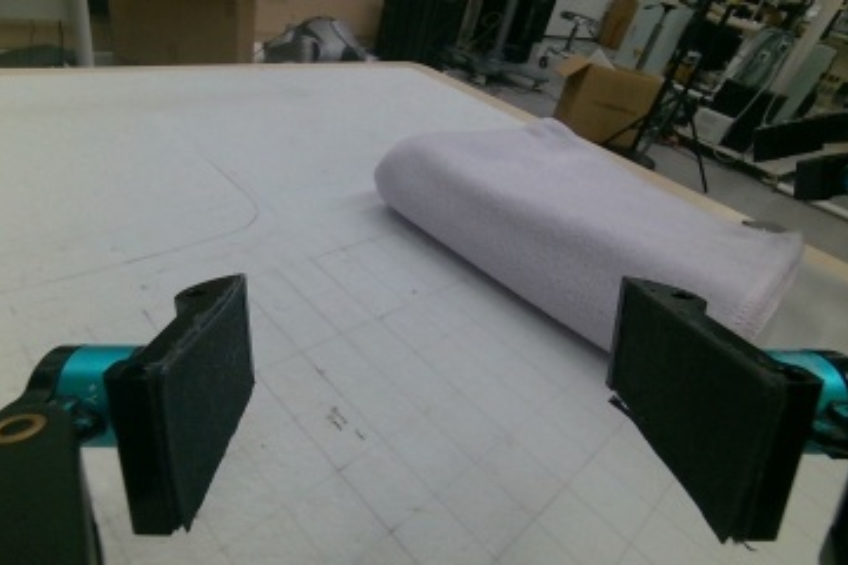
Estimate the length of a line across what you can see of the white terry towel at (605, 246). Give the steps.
Actual size ≈ 18.7 cm
Opposite edges: (394, 148), (766, 321)
Size in the image = √((766 - 394)² + (321 - 148)²) = 410 px
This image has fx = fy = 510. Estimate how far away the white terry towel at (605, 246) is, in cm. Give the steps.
Distance = focal length × actual size / size in the image = 510 × 18.7 / 410 = 23.3 cm
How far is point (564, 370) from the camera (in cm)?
21.7
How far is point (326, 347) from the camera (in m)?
0.198
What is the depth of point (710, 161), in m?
2.844
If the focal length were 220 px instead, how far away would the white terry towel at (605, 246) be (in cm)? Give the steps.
Distance = focal length × actual size / size in the image = 220 × 18.7 / 410 = 10.0 cm
